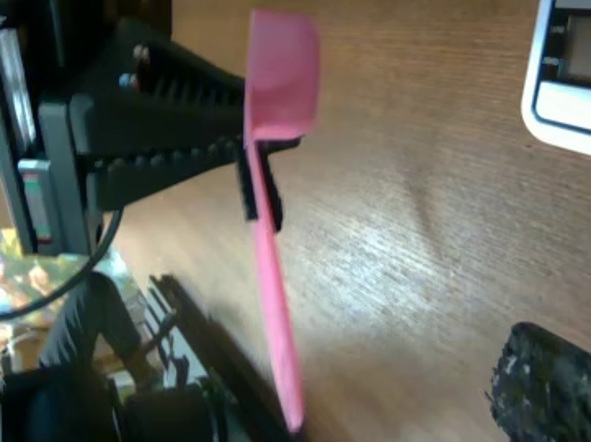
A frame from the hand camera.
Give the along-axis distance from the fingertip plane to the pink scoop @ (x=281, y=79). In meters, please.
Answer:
Around 0.091 m to go.
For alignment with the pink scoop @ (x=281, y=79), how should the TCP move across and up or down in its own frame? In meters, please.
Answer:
It's 0.010 m right and 0.022 m up in the gripper's frame.
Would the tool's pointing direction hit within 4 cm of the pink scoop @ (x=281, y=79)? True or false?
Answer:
True
